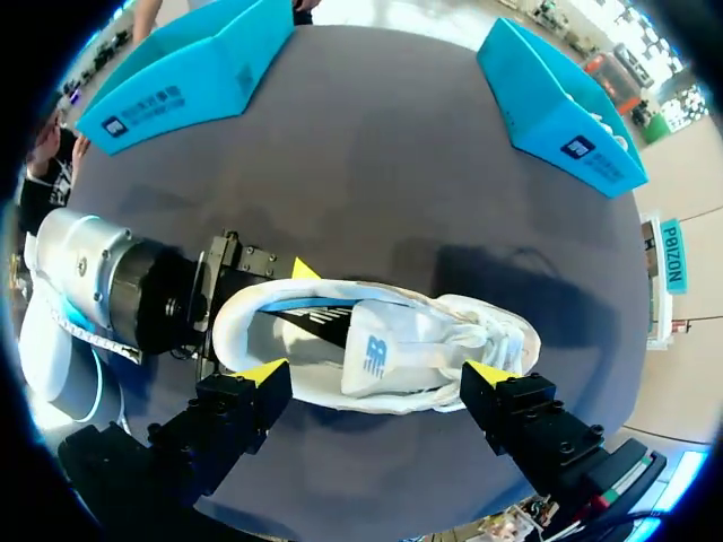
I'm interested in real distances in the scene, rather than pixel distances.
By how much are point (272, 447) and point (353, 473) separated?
9.8 centimetres

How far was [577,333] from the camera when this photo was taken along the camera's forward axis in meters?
0.28

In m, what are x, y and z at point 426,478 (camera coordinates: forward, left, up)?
(0.219, -0.063, -0.257)

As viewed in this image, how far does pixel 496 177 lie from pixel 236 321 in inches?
13.13

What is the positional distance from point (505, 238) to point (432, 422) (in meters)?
0.24

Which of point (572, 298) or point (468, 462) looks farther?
point (572, 298)

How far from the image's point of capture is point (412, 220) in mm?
250

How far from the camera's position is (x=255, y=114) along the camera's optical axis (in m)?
0.24

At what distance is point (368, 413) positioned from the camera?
0.22 m

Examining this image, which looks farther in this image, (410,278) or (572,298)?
(572,298)

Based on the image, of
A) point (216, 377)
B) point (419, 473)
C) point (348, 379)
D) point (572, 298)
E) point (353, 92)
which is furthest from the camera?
point (572, 298)

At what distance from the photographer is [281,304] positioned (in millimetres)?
140

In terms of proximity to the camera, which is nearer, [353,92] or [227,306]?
[227,306]

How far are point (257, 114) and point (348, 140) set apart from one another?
0.468 ft

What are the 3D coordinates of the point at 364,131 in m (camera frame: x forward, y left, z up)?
(0.255, 0.016, 0.181)

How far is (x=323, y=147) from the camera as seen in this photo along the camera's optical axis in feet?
0.80

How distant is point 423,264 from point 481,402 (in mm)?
174

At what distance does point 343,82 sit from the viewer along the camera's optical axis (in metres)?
0.26

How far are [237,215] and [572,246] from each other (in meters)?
0.48

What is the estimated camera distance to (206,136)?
0.730 feet

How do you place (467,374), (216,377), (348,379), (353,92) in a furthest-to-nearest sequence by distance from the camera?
1. (353,92)
2. (348,379)
3. (467,374)
4. (216,377)

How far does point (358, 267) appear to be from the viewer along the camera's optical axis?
9.30 inches

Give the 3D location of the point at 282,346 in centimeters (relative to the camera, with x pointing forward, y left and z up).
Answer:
(18.2, 7.9, -5.7)
